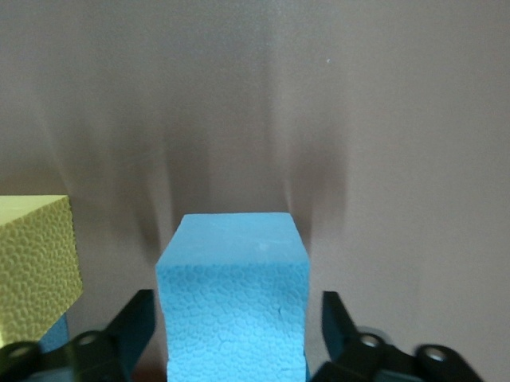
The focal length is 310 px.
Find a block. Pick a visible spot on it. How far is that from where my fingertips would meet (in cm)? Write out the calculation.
Where the fingertips would meet: at (238, 311), depth ≈ 16.4 cm
Block: at (233, 270), depth ≈ 11.4 cm
Ahead = object depth − fingertip depth = 11.4 − 16.4 = -5.0 cm
Right of the fingertips ≈ 0.1 cm
Down from the fingertips ≈ -3.4 cm
Straight-line distance = √(ahead² + right² + down²) = √((-5.0)² + 0.1² + (-3.4)²) = 6.0 cm
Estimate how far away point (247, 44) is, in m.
0.15
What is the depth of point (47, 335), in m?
0.18
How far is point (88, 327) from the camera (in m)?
0.19
